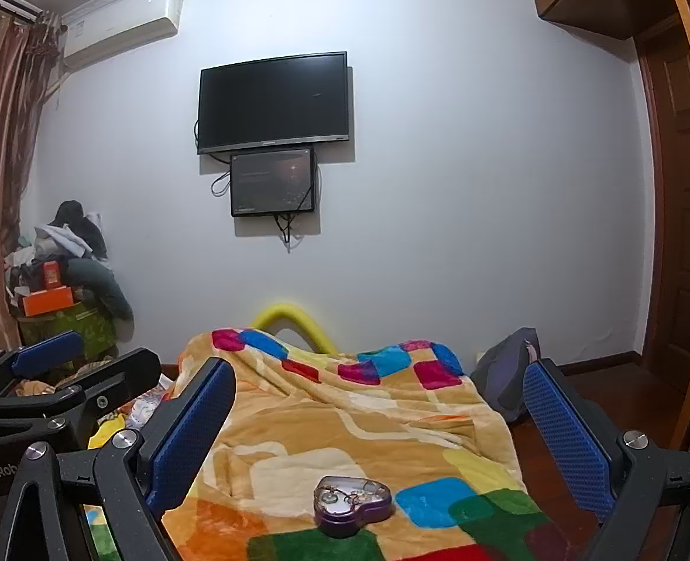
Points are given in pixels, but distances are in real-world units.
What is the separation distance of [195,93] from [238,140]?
42.2 cm

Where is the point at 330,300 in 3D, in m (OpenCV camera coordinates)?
(-0.070, 0.096, 1.724)

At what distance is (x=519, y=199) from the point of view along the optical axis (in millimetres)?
1589

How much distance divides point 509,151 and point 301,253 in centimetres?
112.1

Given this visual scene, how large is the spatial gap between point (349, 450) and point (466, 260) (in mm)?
1307

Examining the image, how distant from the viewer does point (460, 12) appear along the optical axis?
1.411m

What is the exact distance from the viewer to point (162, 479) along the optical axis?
0.078m

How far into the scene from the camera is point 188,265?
172.5 cm

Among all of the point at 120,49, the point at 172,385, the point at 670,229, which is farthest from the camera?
the point at 120,49

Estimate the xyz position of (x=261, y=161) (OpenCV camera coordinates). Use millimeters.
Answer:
(-384, -530, 1538)

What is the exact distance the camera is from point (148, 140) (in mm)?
1613

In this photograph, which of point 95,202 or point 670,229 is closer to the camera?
point 670,229

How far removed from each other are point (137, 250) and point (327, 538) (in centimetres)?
181.1

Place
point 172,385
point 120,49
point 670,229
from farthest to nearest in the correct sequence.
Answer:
point 120,49 → point 670,229 → point 172,385

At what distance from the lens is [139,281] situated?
175.4 centimetres

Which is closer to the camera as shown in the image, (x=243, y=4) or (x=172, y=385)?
(x=172, y=385)

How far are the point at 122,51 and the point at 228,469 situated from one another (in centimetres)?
223.6

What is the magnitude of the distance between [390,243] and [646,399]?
63.52 inches

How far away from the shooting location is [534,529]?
32.6 cm

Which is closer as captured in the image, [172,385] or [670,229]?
[172,385]

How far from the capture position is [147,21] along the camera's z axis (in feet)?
4.410

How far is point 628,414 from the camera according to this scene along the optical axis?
49.91 inches

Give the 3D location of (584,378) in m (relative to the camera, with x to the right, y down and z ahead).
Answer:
(1.370, 0.586, 1.703)
